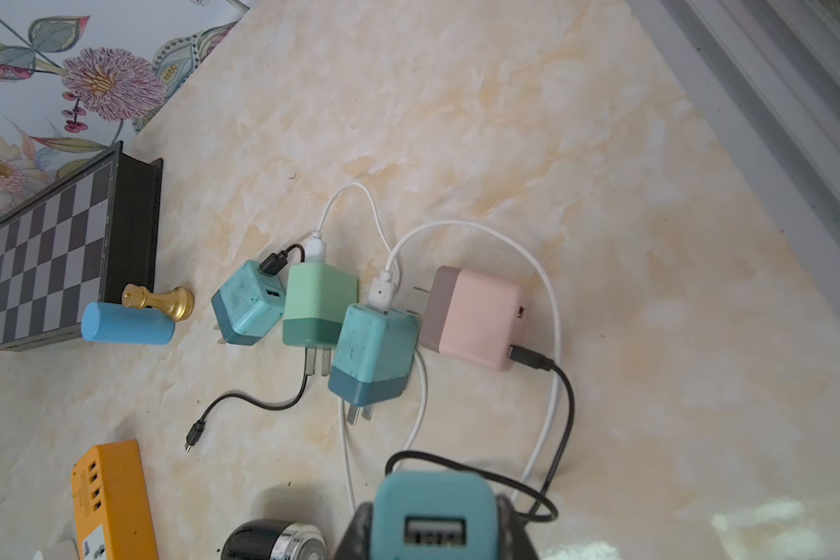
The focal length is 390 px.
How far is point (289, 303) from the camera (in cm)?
22.9
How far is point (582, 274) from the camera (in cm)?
19.2
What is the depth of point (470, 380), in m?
0.212
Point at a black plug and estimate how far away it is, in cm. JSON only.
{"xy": [523, 355], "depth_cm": 18.4}
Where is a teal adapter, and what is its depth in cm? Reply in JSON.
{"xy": [434, 528], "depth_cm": 8.3}
